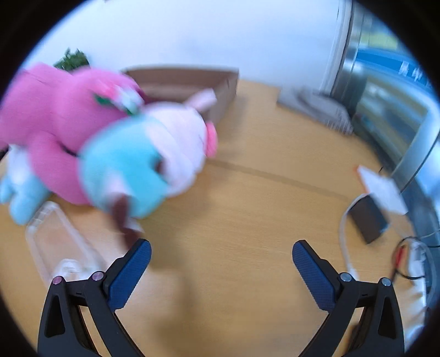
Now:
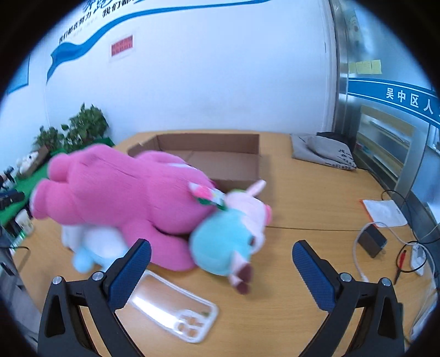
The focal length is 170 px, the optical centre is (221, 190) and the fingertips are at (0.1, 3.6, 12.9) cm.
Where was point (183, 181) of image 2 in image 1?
[91, 79]
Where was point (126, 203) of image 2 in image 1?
[32, 113]
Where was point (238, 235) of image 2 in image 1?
[133, 150]
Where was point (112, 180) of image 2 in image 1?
[27, 91]
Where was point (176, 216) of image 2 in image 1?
[75, 124]
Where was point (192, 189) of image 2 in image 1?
[95, 86]
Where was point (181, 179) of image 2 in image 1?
[91, 78]
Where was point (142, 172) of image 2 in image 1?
[58, 78]
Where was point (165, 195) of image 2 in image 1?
[69, 99]
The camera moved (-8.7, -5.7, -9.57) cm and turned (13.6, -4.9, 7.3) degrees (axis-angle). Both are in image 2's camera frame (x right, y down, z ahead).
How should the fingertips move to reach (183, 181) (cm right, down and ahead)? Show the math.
Match in image 1: (91, 79)
Lens distortion: too large to triangulate
Estimated depth ≈ 25.1 cm
Right of the camera = (x − centre x) × depth / focal length = (183 − 221) × 25.1 / 170 = -5.6 cm
Down from the camera = (y − centre y) × depth / focal length = (181 − 190) × 25.1 / 170 = -1.3 cm
From the fingertips = (right, down, depth) − fingertips = (-5.6, -1.3, 25.1) − (0.1, 3.6, 12.9) = (-5.7, -4.9, 12.2) cm
Between the fingers? no
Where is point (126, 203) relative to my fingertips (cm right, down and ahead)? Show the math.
Match in image 1: (32, 113)
Lens distortion: too large to triangulate
Estimated depth ≈ 21.1 cm
Right of the camera ≈ -13.4 cm
Down from the camera ≈ 1.9 cm
From the fingertips = (right, down, depth) − fingertips = (-13.4, 1.9, 21.1) − (0.1, 3.6, 12.9) = (-13.5, -1.7, 8.2) cm
Between the fingers? no
